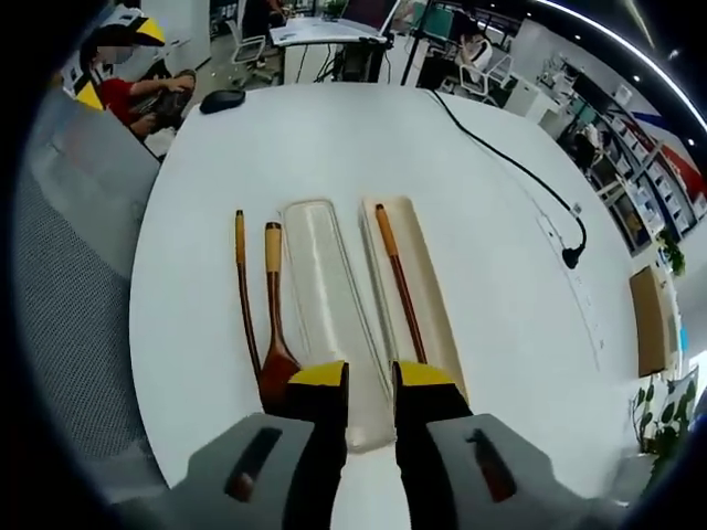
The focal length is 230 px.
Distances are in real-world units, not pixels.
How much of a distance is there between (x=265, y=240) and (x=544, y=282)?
0.349 meters

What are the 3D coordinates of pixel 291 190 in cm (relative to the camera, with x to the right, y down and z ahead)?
(-8.2, -7.6, 24.5)

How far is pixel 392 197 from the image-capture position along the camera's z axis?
24.9cm

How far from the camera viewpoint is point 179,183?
0.226 metres

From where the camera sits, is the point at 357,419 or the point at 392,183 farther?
the point at 392,183

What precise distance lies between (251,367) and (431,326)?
0.493 feet

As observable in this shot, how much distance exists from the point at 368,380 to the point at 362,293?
0.075 metres

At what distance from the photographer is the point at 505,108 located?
242.1cm

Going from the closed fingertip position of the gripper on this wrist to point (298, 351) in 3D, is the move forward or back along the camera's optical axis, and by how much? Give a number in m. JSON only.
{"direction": "forward", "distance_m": 0.041}

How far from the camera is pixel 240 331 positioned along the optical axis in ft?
0.546

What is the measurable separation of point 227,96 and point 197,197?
0.863ft

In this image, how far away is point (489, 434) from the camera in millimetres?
47

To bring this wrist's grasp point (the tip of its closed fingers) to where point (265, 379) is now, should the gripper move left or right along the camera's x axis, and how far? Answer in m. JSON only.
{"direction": "left", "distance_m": 0.084}

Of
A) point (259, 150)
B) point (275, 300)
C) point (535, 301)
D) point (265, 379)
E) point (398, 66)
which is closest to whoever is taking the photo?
point (265, 379)

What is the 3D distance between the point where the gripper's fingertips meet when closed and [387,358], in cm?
5.8

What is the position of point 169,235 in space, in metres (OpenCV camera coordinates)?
(-0.215, -0.025, 0.191)

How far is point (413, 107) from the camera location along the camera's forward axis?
1.367ft

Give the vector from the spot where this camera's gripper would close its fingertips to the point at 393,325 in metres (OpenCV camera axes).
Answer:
(0.013, 0.000, 0.061)

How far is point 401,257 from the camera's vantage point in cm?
21.5

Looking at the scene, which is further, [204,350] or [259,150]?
[259,150]

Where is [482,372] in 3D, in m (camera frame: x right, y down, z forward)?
(0.113, 0.109, 0.185)

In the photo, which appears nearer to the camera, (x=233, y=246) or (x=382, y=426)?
(x=382, y=426)

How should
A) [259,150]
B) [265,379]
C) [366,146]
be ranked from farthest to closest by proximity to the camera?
[366,146] → [259,150] → [265,379]

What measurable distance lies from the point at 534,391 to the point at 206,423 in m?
0.325

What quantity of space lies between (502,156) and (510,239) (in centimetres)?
19.9

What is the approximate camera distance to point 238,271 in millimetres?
190

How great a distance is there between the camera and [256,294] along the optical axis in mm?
184
